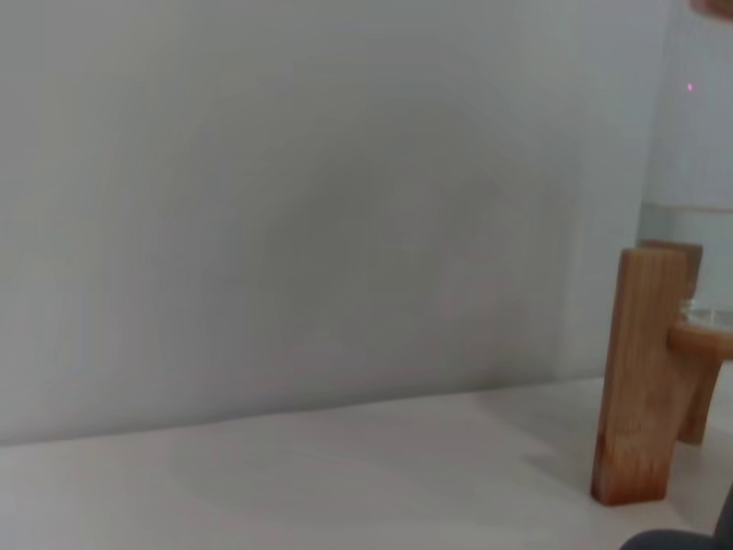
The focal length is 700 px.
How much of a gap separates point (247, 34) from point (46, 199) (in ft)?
0.511

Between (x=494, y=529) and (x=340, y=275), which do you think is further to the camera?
(x=340, y=275)

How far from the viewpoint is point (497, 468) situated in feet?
1.375

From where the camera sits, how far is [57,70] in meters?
0.392

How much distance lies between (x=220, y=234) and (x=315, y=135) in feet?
0.301

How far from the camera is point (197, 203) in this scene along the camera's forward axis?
44.0cm

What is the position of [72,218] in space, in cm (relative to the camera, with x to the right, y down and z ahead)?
(-16.7, -3.5, 41.0)

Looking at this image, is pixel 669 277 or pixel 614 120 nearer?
pixel 669 277

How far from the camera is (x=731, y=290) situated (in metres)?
0.363

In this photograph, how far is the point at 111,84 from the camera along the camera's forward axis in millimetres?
405

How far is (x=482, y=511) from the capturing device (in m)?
0.362

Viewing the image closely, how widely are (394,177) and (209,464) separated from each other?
0.773ft

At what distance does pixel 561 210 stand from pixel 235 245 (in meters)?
0.285

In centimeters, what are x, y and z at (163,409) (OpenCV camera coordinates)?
(-12.7, 8.6, 45.5)

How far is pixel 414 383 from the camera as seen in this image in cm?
54.7

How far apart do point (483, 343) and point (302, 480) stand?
0.241 metres

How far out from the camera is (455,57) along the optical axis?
0.506 metres

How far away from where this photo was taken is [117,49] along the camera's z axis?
403 mm

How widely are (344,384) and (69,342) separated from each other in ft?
0.630

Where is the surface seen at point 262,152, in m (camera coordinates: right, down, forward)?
(-0.062, -0.081, 0.453)

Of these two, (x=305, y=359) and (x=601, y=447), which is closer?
(x=601, y=447)
